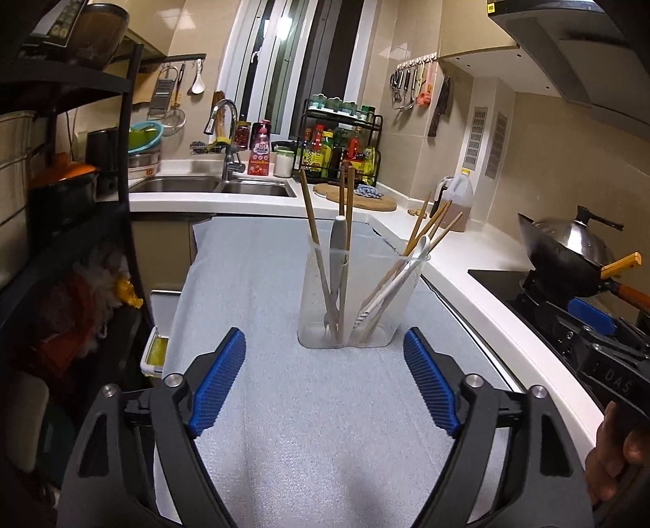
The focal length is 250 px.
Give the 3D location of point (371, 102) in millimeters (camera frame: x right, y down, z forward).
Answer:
(251, -892, 1150)

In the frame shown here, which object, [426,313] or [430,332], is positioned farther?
[426,313]

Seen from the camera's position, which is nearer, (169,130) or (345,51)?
(169,130)

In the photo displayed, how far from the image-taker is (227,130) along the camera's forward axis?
1.100 meters

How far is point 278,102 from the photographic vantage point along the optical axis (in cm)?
113.7

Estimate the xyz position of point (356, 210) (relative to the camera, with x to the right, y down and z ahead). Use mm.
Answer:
(106, -179, 824)

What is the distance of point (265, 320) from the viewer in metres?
0.362

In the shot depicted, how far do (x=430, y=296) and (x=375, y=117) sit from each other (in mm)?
1036

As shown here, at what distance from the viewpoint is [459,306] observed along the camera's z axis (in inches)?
17.35

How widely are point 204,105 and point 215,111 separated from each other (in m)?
0.335

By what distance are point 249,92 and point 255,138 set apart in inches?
12.49

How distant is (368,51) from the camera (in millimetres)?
1015

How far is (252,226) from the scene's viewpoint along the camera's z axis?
67.2cm

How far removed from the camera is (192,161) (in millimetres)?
1064

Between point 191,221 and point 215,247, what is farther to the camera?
point 191,221

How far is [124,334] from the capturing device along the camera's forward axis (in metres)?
0.591

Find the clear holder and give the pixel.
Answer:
(354,301)

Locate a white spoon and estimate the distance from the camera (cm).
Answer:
[406,268], 29.5 cm

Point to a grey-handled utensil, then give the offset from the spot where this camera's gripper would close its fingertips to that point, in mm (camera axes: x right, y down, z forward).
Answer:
(337, 260), offset (13, -38, 138)

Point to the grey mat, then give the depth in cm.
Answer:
[325,447], 20.4 cm

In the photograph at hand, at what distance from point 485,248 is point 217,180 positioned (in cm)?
114.1
